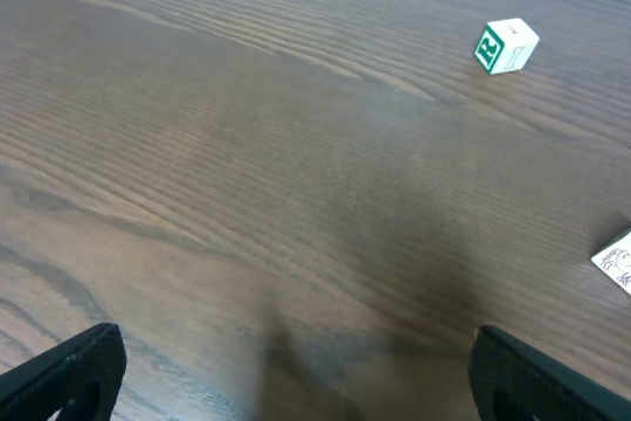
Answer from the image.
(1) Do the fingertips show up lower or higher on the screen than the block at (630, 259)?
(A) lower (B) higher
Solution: A
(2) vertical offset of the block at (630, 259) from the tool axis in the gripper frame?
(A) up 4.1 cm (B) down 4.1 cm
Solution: B
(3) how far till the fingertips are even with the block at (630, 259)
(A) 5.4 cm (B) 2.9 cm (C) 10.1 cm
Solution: C
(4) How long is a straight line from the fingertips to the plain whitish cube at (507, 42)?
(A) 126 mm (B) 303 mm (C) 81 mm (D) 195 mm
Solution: B
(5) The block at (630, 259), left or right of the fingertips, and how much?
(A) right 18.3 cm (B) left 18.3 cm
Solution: A
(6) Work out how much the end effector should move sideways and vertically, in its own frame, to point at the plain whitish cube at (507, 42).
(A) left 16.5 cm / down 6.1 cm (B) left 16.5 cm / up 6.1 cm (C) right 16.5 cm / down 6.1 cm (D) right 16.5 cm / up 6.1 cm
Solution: D
